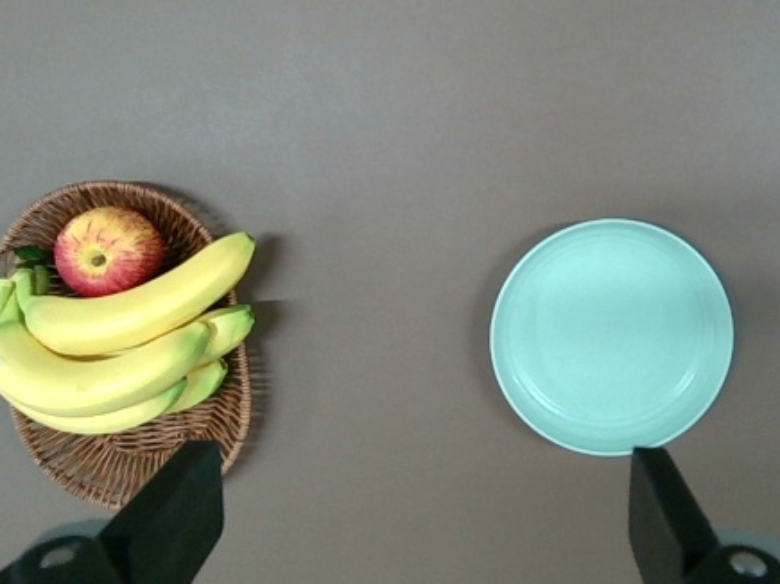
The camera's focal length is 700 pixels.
In the gripper's forward direction, the gap from the tips to the pale mint-green plate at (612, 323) measures 42.1 centimetres.
The pale mint-green plate lies to the gripper's right.
